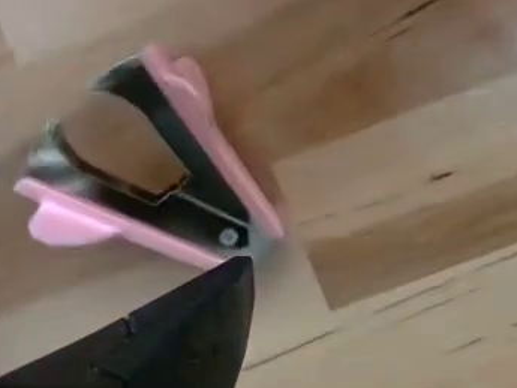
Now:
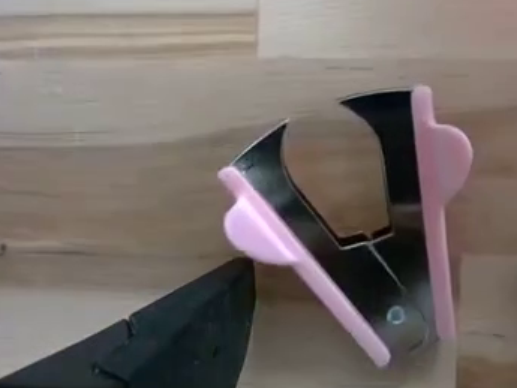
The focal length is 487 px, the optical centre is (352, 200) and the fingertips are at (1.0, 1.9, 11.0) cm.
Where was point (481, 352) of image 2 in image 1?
[321, 235]
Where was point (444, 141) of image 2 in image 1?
[179, 90]
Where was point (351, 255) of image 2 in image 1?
[171, 205]
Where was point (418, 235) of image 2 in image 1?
[213, 167]
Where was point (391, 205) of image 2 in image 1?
[178, 153]
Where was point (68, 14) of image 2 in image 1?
out of view
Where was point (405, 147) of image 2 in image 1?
[160, 102]
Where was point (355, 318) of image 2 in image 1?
[197, 253]
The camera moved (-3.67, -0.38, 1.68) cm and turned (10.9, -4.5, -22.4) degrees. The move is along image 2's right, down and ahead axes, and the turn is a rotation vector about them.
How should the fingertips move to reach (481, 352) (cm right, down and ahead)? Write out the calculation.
Same point in image 1: (321, 235)
Lens distortion: small
With the camera's turn undone = (321, 235) rotated by (-10.9, 4.5, 22.4) degrees = (329, 320)
Disparity in x = 329 - 481 = -152 px
Pixels from centre = 329 - 352 = -23 px
Depth = (focal length * move right - pixels from centre * move ahead) / disparity = (487 * (-3.67) - (-23) * 1.68) / (-152) = (-1787.29 - (-38.64)) / (-152) = -1748.65 / (-152) = 11.5 cm
Right of the camera = (x - centre x) * depth / focal length = (481 - 352) * 11.5 / 487 = 3.0 cm
Down from the camera = (y - centre y) * depth / focal length = (352 - 200) * 11.5 / 487 = 3.6 cm
From the fingertips = (right, down, depth) - fingertips = (3.0, 3.6, 11.5) - (1.0, 1.9, 11.0) = (2.0, 1.7, 0.5) cm
Would closing now pinch that exact spot? no
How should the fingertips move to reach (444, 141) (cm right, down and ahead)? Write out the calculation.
Same point in image 1: (179, 90)
Lens distortion: small
With the camera's turn undone = (179, 90) rotated by (-10.9, 4.5, 22.4) degrees = (259, 137)
Disparity in x = 259 - 444 = -185 px
Pixels from centre = 259 - 352 = -93 px
Depth = (focal length * move right - pixels from centre * move ahead) / disparity = (487 * (-3.67) - (-93) * 1.68) / (-185) = (-1787.29 - (-156.24)) / (-185) = -1631.05 / (-185) = 8.8 cm
Right of the camera = (x - centre x) * depth / focal length = (444 - 352) * 8.8 / 487 = 1.7 cm
Down from the camera = (y - centre y) * depth / focal length = (141 - 200) * 8.8 / 487 = -1.1 cm
From the fingertips = (right, down, depth) - fingertips = (1.7, -1.1, 8.8) - (1.0, 1.9, 11.0) = (0.7, -3.0, -2.2) cm
Would closing now pinch that exact spot? no
